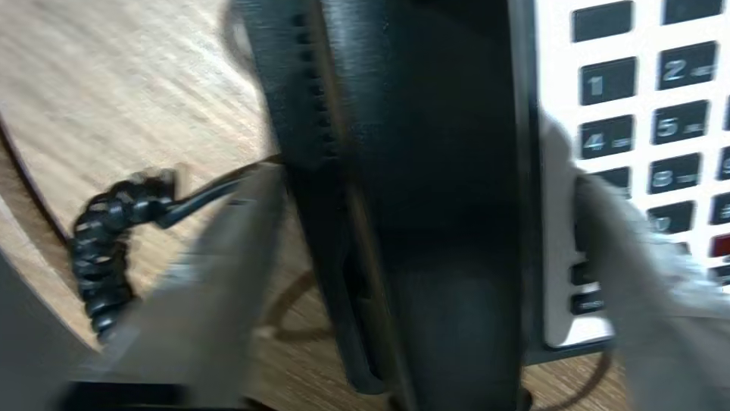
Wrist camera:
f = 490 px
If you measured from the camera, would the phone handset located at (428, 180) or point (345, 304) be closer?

phone handset located at (428, 180)

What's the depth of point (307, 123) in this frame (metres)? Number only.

0.136

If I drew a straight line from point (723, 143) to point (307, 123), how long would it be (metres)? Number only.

0.117

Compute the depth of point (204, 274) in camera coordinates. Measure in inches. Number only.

4.2

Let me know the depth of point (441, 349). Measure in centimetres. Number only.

13.1

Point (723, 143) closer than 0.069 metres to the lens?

no

